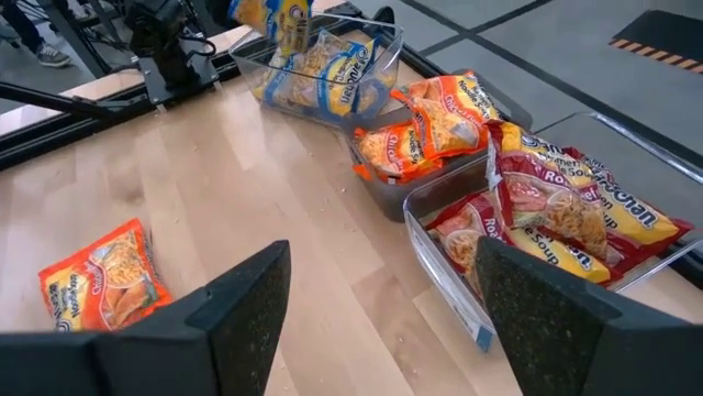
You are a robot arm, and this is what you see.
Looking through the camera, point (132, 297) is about 37.8 cm away.
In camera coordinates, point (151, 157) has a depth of 56.4 cm.
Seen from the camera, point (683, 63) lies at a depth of 179.2 cm.
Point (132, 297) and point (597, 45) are 245.5 cm apart.
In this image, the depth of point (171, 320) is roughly 6.1 cm.
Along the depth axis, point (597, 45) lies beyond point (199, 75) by 131.4 cm.
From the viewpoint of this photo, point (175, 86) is 63.9 cm away.
